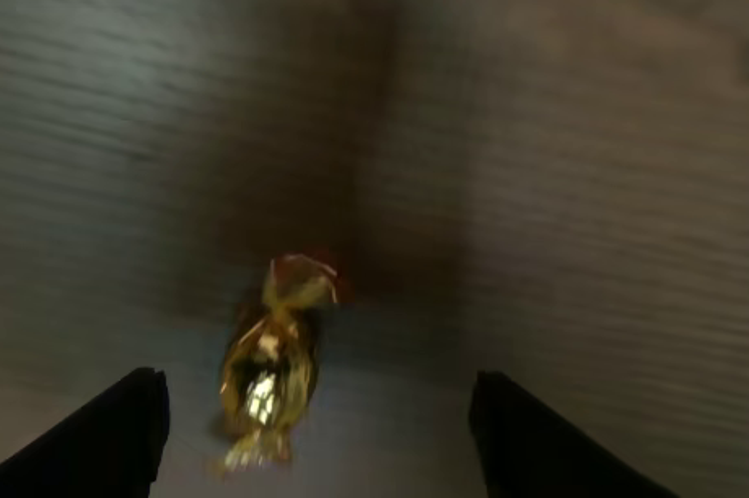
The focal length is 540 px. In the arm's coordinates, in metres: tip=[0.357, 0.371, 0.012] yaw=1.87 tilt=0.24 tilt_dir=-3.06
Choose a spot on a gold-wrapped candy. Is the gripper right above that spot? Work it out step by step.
Gold-wrapped candy: pixel (269, 373)
Where the gripper would land: (323, 312)
Gap right in the picture ≈ -0.012 m
Gap up in the picture ≈ -0.004 m
Picture right, in the arm's axes = (cos(yaw), sin(yaw)) = (cos(1.87), sin(1.87)) = (-0.295, 0.956)
Picture up, in the arm's axes = (-sin(yaw), cos(yaw)) = (-0.956, -0.295)
Move = gap right · picture right + gap up · picture up = -0.012 · (-0.295, 0.956) + (-0.004) · (-0.956, -0.295) = (0.007, -0.010) m
Goal = tip + move = (0.357, 0.371) + (0.007, -0.010) = (0.364, 0.361) m
Length of the move = √(0.007² + (-0.010)²) = 0.012 m
Lined up (within 0.02 m)? 0.012 < 0.02, so yes
